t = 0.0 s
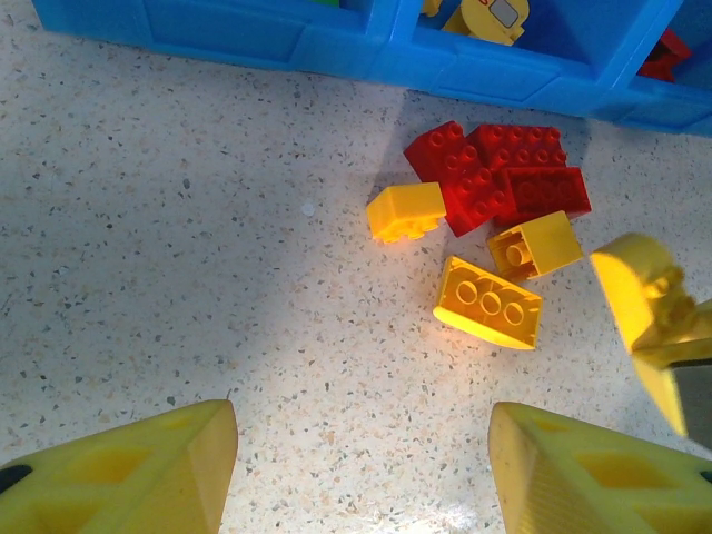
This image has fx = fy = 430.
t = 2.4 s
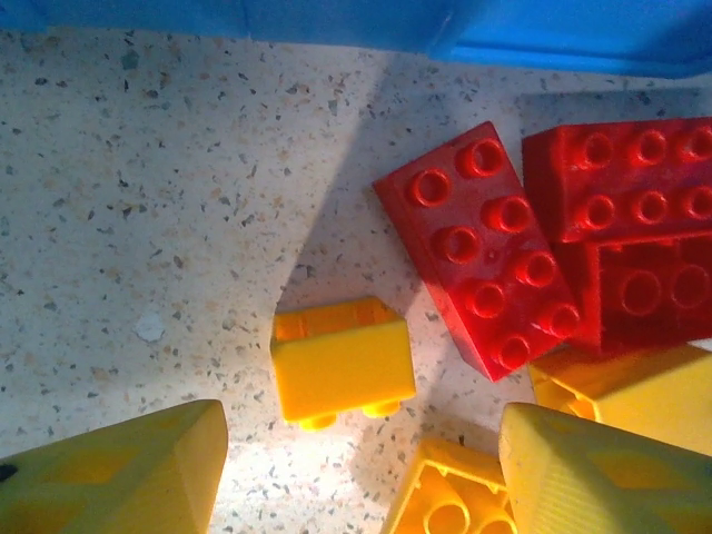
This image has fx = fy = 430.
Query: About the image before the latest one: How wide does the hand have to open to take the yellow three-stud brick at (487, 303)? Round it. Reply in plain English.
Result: A grasp on the yellow three-stud brick at (487, 303) requires a jaw opening of about 4 centimetres.
